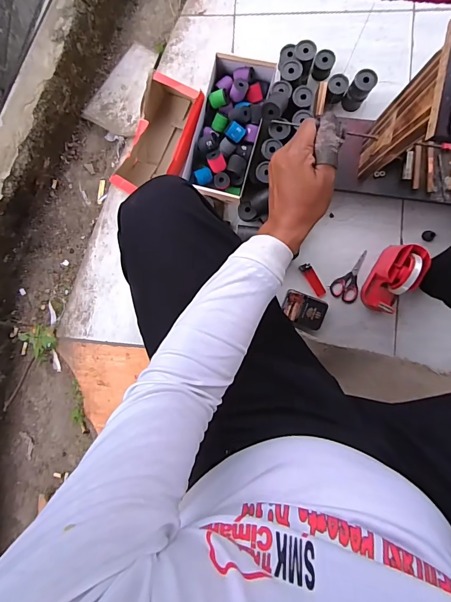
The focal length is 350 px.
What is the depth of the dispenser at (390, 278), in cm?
73.6
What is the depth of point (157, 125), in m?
0.751
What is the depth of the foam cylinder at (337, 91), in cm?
77.6
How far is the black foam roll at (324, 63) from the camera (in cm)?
78.0
